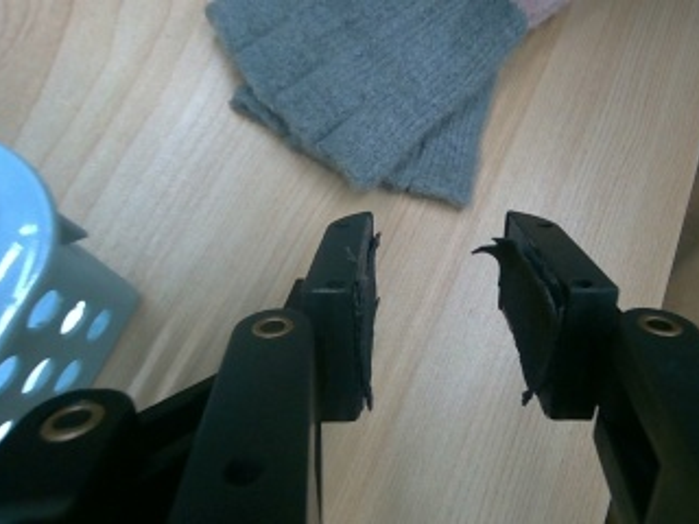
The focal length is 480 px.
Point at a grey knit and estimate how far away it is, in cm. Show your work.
Location: (368, 70)
Edges: (234, 102), (488, 102)
Size in pixels = 488 - 234 = 254 px
Physical size: about 9.9 cm
Distance from the camera = focal length * physical size / size in pixels = 480 * 9.9 / 254 = 18.7 cm
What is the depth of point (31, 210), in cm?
7.7
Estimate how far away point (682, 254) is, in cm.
22.5
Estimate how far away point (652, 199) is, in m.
0.20
